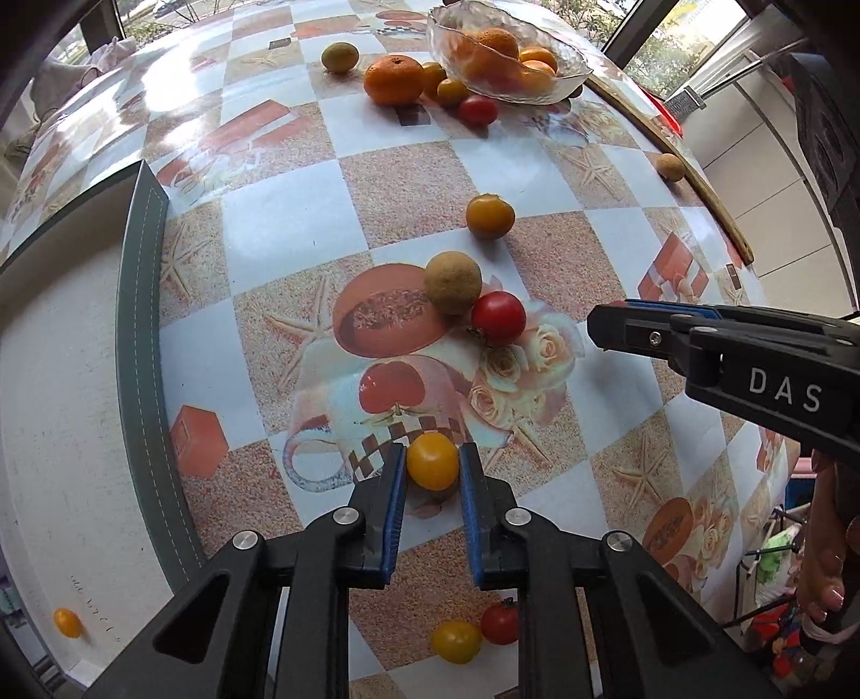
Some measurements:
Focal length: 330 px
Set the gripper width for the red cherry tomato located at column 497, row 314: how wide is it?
Side to side, the width of the red cherry tomato located at column 497, row 314 is about 2.2 cm.
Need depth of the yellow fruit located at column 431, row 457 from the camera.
The camera depth at the yellow fruit located at column 431, row 457 is 10.9 cm.
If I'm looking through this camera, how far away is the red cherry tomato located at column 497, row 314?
The camera depth at the red cherry tomato located at column 497, row 314 is 12.7 cm.
